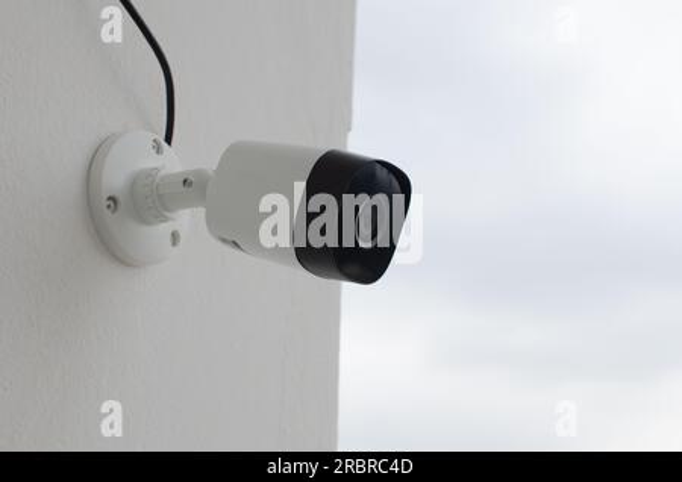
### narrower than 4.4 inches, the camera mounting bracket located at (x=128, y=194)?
yes

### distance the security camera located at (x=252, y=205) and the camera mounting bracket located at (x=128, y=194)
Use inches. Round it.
Looks like 4 inches.

